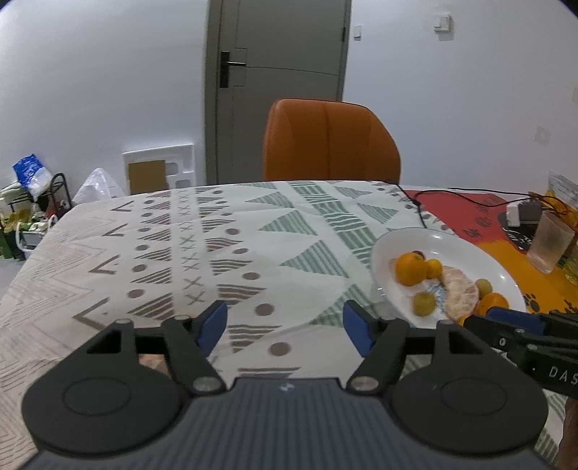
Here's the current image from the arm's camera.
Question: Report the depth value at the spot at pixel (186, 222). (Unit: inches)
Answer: It's 14.6 inches away.

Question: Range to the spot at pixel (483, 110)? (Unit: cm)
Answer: It's about 67.8 centimetres away.

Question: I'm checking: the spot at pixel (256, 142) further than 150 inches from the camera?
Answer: No.

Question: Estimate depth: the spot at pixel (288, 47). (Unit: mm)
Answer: I'd say 1326 millimetres.

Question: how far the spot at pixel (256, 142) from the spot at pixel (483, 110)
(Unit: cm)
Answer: I get 130.1 centimetres.

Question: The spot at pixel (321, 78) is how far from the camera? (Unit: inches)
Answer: I'd estimate 58.5 inches.

